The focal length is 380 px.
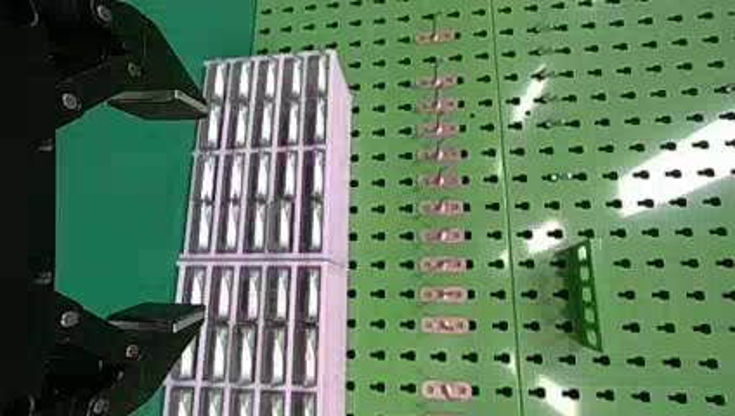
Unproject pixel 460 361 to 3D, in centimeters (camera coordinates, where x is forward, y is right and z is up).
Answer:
(59.8, 14.5, -24.0)

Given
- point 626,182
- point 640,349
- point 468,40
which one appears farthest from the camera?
point 468,40

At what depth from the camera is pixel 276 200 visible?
1.783 ft

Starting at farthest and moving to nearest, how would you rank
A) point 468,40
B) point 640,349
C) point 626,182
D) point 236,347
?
point 468,40 → point 626,182 → point 640,349 → point 236,347

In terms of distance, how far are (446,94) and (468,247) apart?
29.2 centimetres

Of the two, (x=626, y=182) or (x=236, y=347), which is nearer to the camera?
(x=236, y=347)

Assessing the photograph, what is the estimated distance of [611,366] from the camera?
567mm

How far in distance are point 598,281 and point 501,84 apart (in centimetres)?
38.6

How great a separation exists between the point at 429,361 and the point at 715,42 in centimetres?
76.5

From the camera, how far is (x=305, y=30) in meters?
0.793

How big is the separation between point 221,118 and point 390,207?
31.6cm

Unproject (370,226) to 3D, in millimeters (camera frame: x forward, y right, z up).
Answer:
(669, 1, -26)

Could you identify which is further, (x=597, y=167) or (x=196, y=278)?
(x=597, y=167)

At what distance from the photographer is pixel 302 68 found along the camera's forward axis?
0.583 meters

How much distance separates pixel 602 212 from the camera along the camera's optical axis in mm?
620

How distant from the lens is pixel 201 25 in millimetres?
612

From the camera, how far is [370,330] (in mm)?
627

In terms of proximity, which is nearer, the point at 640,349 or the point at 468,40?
the point at 640,349

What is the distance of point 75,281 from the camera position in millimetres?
399

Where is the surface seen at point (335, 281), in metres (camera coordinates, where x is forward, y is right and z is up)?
(0.563, -0.051, -0.105)

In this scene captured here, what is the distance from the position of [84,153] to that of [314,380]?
0.377 meters

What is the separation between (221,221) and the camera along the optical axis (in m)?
0.548

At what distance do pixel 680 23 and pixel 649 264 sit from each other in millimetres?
449
